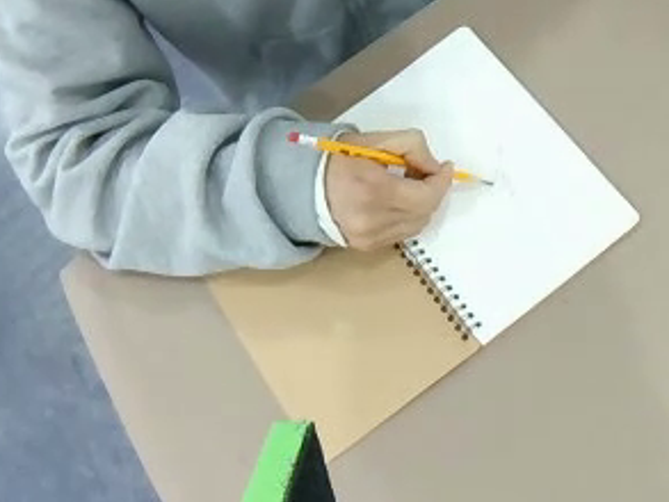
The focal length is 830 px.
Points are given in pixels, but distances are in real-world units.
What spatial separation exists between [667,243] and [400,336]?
196mm

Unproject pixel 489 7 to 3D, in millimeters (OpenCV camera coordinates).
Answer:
(120, -191, 621)

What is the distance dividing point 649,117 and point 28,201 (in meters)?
1.563

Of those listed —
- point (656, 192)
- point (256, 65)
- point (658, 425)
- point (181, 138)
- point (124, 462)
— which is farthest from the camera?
point (124, 462)

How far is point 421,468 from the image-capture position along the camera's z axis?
547 mm

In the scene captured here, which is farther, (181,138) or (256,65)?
(256,65)

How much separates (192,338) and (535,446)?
26.8 centimetres

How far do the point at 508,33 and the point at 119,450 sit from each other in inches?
49.42

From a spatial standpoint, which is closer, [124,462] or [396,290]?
[396,290]

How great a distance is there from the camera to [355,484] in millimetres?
559

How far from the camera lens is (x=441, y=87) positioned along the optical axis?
61.3 centimetres

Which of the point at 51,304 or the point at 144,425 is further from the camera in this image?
the point at 51,304

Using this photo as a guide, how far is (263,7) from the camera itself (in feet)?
2.200

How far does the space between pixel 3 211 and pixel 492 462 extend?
158.2 centimetres

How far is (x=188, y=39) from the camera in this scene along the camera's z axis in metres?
0.700

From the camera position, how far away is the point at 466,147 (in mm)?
593

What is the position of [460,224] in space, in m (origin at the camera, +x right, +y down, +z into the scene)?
(0.088, -0.018, 0.580)

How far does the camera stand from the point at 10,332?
1735mm

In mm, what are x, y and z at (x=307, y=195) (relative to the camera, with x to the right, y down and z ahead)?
(-18, -37, 545)

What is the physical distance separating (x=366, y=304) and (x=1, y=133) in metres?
1.591

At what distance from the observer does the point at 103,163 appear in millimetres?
602

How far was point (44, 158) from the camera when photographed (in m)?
0.627

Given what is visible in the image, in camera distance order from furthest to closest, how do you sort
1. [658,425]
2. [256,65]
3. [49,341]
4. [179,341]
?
[49,341], [256,65], [179,341], [658,425]
